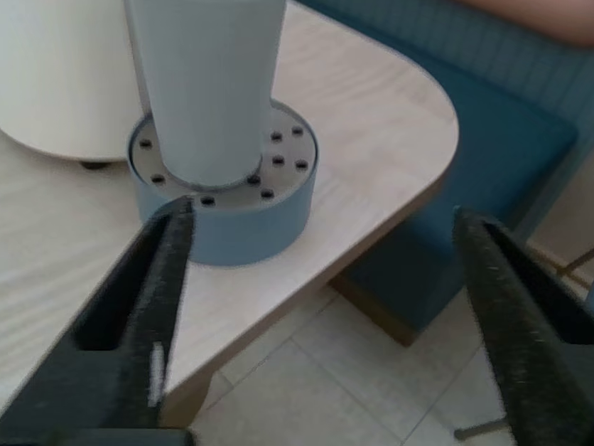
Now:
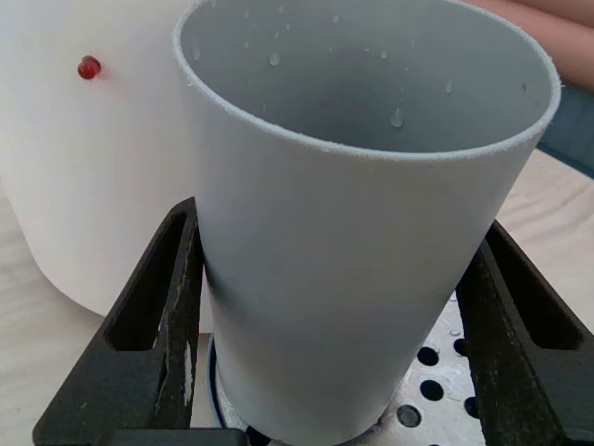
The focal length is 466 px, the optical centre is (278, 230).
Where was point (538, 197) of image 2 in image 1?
[362, 70]
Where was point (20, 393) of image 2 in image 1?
[11, 206]
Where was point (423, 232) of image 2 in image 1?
[188, 29]
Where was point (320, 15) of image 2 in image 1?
out of view
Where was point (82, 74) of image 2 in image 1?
out of view
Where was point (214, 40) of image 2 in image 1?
out of view
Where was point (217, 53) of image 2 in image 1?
out of view
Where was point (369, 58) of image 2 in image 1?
out of view
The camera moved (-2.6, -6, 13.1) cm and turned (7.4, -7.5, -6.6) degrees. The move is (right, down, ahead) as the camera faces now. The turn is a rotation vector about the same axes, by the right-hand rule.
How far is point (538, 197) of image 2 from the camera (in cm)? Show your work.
Match in image 1: (362, 70)
Lens distortion: small
Corrected for the turn = (362, 70) rotated by (-7.4, 7.5, 6.6) degrees = (437, 144)
Shift in x = 437 - 538 = -101 px
Pixels from centre = 437 - 278 = 159 px
Depth = (focal length × move right - pixels from centre × move ahead) / shift = (466 × (-2.6) - 159 × 13.1) / (-101) = (-1211.6 - 2082.9) / (-101) = -3294.5 / (-101) = 32.6 cm
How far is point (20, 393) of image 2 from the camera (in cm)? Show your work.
Match in image 1: (11, 206)
Lens distortion: small
Corrected for the turn = (11, 206) rotated by (-7.4, 7.5, 6.6) degrees = (88, 241)
Shift in y = 241 - 393 = -152 px
Pixels from centre = 241 - 230 = 11 px
Depth = (focal length × move down - pixels from centre × move ahead) / shift = (466 × (-6) - 11 × 13.1) / (-152) = (-2796 - 144.1) / (-152) = -2940.1 / (-152) = 19.3 cm
